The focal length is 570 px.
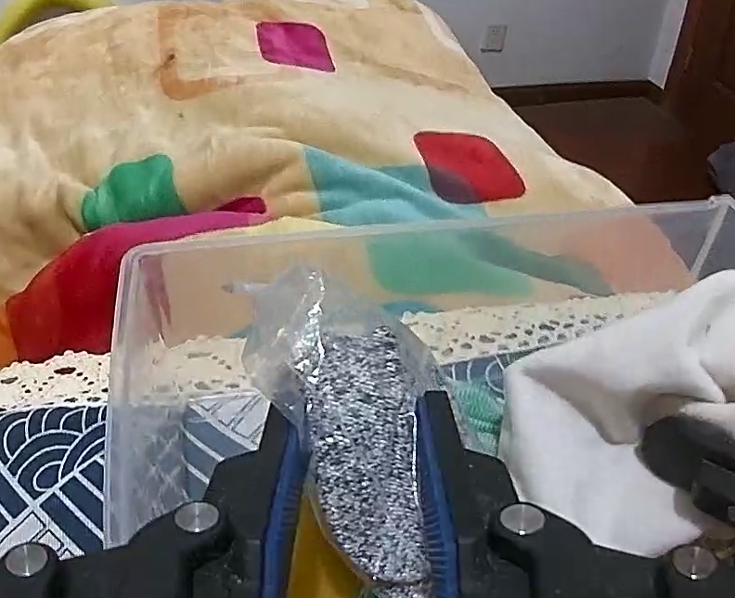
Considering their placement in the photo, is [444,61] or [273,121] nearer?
[273,121]

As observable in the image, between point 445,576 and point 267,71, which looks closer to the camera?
point 445,576

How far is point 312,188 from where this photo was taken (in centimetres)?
43.1

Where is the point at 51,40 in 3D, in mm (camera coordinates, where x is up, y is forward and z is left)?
(293, 537, 367)

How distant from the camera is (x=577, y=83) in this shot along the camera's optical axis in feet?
6.320

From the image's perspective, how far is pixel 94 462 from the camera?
0.625 feet

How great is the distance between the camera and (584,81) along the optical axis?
6.343 ft

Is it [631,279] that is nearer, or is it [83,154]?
[631,279]

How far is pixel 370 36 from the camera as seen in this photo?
0.656 metres

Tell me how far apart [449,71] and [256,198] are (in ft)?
1.192

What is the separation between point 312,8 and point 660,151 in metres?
1.546

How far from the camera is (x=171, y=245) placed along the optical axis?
17.4 centimetres

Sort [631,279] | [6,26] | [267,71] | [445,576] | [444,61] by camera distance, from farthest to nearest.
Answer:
[6,26] → [444,61] → [267,71] → [631,279] → [445,576]

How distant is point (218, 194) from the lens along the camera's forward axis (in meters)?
0.442

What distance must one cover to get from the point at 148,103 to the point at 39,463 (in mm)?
428

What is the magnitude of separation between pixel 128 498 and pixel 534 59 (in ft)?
6.467

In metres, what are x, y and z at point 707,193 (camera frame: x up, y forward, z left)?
(0.323, 1.569, -1.087)

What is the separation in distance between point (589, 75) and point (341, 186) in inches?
73.94

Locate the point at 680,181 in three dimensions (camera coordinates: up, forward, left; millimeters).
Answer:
(364, 1606, -1004)

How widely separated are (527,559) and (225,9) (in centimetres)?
69.3

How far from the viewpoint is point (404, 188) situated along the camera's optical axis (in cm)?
45.2

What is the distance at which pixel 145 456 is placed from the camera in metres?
0.129

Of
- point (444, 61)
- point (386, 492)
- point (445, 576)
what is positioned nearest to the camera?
point (445, 576)
